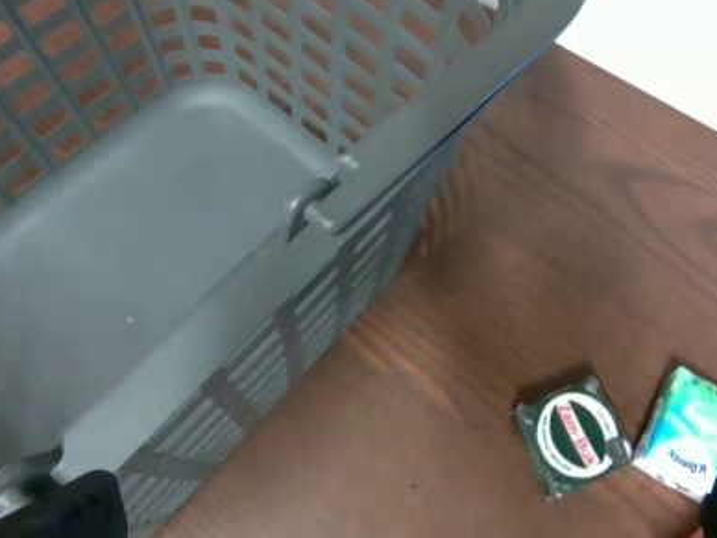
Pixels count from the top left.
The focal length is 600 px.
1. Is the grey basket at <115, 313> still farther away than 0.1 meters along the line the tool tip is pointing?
yes
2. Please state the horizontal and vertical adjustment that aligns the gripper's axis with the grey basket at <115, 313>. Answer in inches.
left by 8.2 inches; down by 4.9 inches
